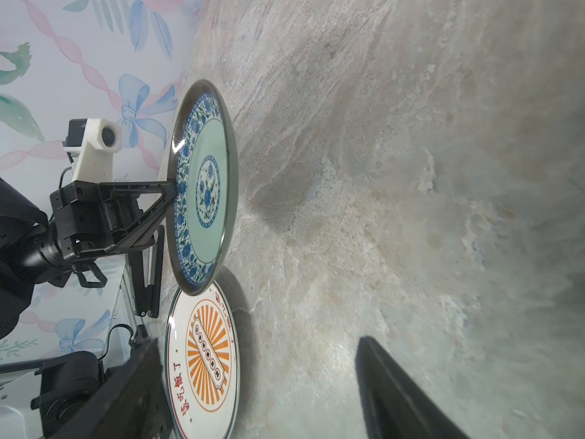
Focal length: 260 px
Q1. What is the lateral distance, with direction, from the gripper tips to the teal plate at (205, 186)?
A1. Left 4.2 cm.

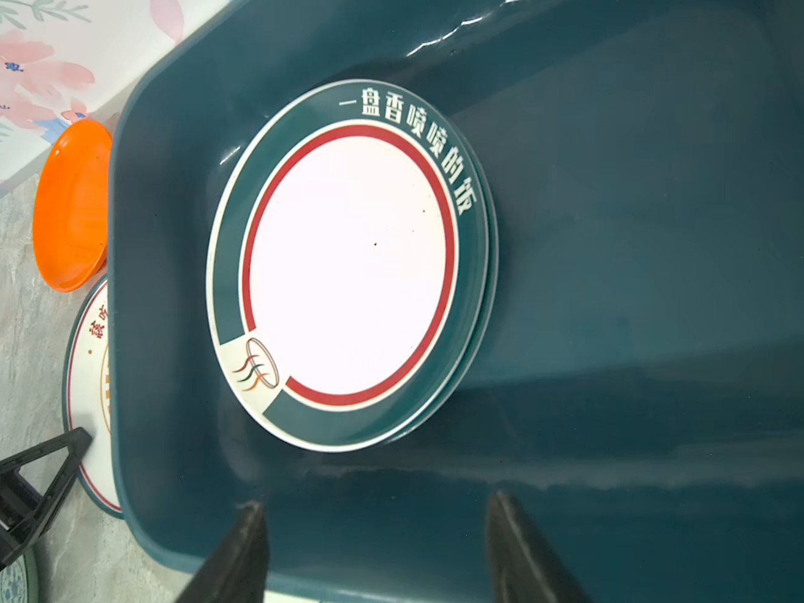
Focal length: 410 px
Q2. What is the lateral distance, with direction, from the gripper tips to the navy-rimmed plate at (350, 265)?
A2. Left 1.5 cm.

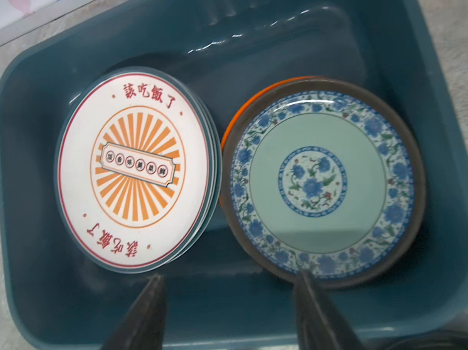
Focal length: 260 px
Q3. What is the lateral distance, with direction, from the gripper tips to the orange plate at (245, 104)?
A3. Right 1.3 cm.

